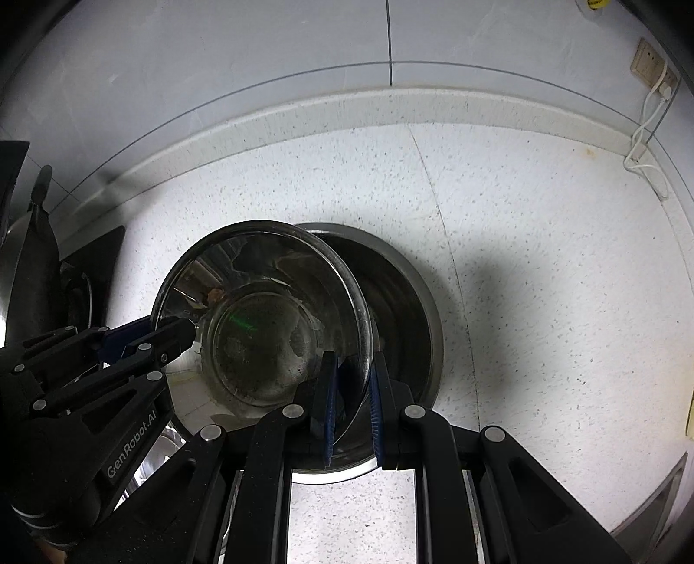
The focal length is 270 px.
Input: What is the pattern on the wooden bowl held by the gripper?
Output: The bowl is metal, not wooden.
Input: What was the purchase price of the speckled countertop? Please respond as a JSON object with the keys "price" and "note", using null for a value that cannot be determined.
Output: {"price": null, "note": "The price cannot be determined from the photo."}
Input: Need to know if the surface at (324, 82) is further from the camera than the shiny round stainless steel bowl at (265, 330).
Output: Yes
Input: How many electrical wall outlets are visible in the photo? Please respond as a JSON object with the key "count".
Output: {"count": 1}
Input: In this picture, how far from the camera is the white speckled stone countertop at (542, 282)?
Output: ~7.6 in
